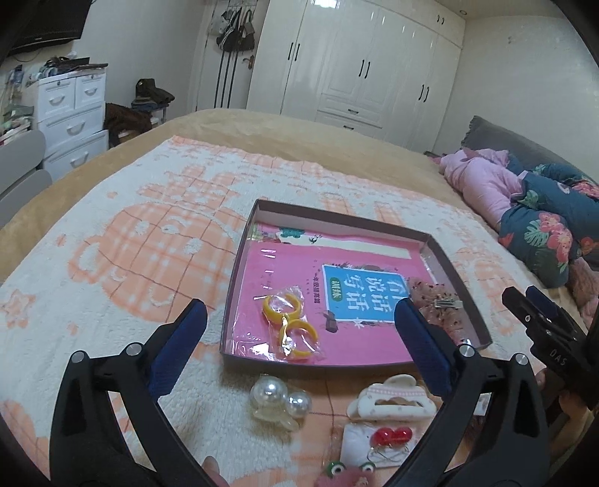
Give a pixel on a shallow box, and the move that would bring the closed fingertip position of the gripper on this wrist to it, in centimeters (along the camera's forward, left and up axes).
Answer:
(454, 279), offset (15.8, -23.6, -2.7)

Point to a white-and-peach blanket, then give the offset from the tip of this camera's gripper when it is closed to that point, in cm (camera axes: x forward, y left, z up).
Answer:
(112,232), offset (10.9, 25.6, 4.3)

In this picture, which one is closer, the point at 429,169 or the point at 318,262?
the point at 318,262

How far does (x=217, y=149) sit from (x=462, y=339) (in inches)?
26.16

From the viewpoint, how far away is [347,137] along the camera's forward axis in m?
1.221

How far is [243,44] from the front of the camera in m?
2.099

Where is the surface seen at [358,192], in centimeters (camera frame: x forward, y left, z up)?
(50.4, -13.4, 10.5)

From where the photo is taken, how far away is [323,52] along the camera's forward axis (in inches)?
74.69

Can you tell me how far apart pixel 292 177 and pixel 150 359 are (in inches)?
18.80

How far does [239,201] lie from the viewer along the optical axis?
1.224 feet

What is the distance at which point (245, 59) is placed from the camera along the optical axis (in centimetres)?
227.2

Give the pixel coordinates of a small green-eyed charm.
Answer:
(347, 470)

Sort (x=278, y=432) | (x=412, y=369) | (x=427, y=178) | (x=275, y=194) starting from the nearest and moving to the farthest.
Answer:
(x=278, y=432), (x=412, y=369), (x=275, y=194), (x=427, y=178)

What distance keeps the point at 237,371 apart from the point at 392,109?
2.897 meters

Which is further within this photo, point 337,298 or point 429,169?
point 429,169

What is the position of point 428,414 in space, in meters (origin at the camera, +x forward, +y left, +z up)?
(0.126, -0.108, -0.146)

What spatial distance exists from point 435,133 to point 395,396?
124.79 inches

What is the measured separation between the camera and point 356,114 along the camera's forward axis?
7.637 feet

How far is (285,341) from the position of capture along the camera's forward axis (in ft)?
0.613

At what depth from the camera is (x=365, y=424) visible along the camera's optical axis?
131mm
